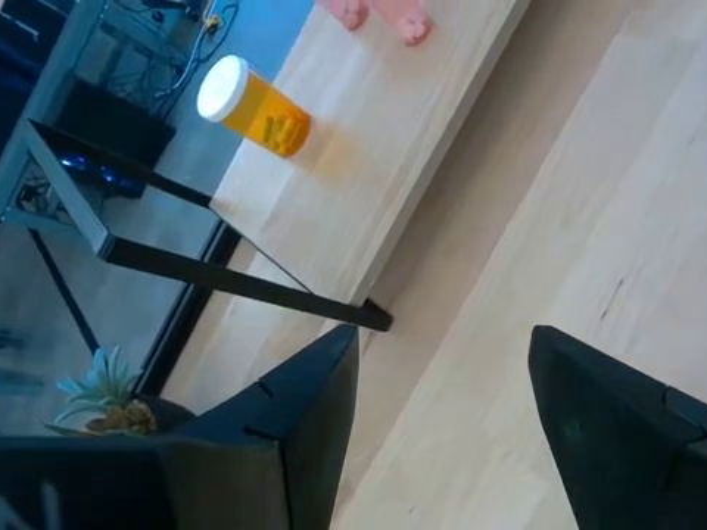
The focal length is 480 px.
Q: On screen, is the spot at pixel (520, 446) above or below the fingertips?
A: below
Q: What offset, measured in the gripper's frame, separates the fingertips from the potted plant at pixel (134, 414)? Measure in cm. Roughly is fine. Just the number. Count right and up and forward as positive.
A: [-21, -16, 19]
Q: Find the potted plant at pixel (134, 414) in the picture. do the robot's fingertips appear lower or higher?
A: higher
